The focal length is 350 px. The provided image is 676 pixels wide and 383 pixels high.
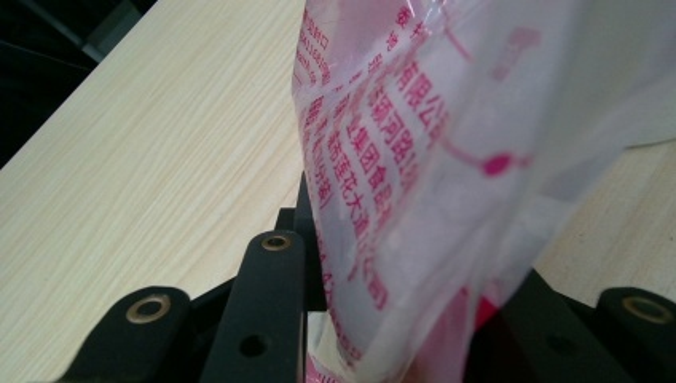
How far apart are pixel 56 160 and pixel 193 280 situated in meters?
0.255

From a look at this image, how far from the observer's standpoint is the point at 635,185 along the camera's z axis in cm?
11.1

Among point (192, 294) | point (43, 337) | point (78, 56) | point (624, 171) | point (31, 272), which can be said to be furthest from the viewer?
point (78, 56)

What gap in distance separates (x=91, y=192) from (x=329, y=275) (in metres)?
0.267

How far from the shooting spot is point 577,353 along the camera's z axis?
50 millimetres

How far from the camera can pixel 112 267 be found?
0.213 meters

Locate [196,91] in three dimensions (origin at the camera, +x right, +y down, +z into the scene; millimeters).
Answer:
(-109, -77, 266)

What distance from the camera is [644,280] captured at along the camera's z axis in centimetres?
10.0

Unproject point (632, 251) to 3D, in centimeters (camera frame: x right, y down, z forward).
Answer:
(8.9, 1.8, 10.4)

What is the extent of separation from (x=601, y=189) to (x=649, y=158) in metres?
0.017

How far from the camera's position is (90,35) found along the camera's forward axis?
4.230 ft

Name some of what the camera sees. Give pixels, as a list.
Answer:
- pink-printed plastic bag (415, 160)

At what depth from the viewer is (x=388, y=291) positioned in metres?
0.066

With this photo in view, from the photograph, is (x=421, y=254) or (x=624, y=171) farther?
(x=624, y=171)

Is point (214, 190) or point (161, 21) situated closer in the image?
point (214, 190)

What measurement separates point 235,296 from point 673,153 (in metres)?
0.139

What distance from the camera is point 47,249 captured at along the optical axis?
0.257 meters

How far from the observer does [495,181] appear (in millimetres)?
61
